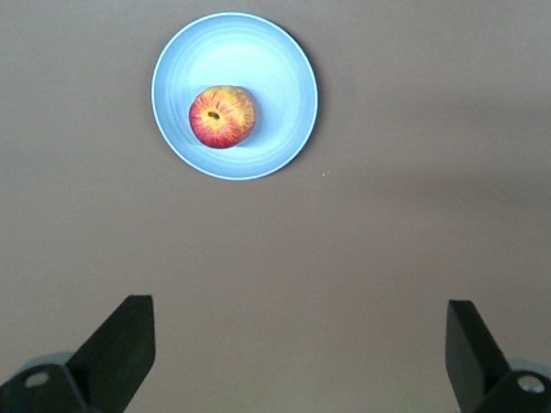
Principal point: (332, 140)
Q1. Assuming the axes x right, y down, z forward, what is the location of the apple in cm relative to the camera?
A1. [-12.4, -3.1, 55.5]

